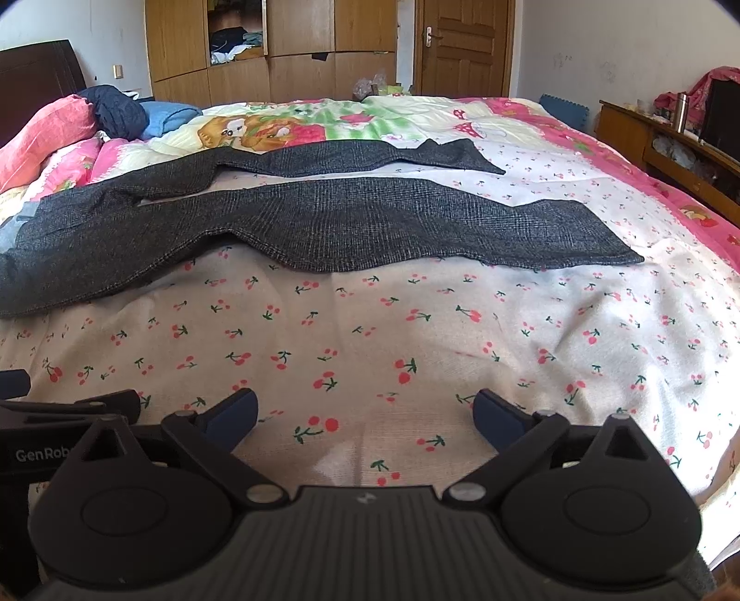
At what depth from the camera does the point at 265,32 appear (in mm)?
1479

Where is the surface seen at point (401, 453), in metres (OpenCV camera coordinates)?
(0.018, 0.067, 0.151)

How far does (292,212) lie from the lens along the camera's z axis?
33.3 cm

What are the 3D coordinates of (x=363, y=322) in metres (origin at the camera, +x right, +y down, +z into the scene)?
(0.000, 0.009, 0.224)

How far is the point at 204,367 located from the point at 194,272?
0.345 feet

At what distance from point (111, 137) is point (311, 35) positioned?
160.6 centimetres

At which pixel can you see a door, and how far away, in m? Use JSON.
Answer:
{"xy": [462, 46], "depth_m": 2.199}

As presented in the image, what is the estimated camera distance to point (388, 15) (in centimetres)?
164.7

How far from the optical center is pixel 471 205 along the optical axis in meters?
0.35

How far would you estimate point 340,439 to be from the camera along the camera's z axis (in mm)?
159

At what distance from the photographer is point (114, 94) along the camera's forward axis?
0.66 m

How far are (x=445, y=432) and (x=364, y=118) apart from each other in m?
0.83

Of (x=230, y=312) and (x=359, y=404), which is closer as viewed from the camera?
(x=359, y=404)

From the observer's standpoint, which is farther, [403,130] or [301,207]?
[403,130]

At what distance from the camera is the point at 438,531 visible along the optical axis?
0.04 m

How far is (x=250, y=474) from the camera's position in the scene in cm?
6.1

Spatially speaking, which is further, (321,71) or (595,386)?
(321,71)

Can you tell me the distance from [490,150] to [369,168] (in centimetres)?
24.9
